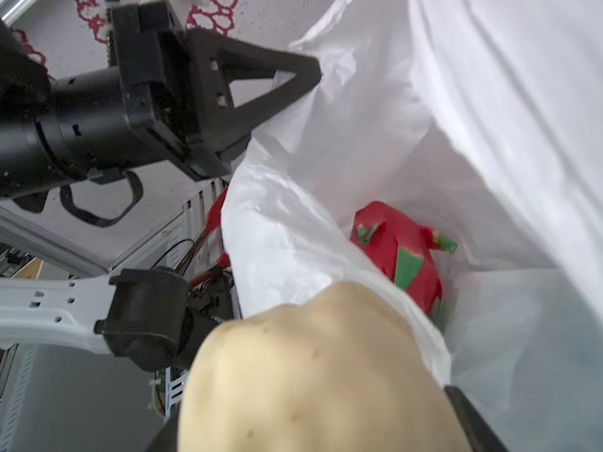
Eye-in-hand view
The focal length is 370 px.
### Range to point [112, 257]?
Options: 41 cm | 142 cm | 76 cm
76 cm

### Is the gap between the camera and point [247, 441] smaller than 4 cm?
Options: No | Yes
No

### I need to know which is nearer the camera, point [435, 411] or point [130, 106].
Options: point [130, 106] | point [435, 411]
point [435, 411]

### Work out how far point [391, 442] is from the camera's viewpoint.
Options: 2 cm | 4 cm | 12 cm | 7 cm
7 cm

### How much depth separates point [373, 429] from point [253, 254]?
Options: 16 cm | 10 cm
10 cm

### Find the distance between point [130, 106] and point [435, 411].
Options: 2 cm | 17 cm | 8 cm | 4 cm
17 cm

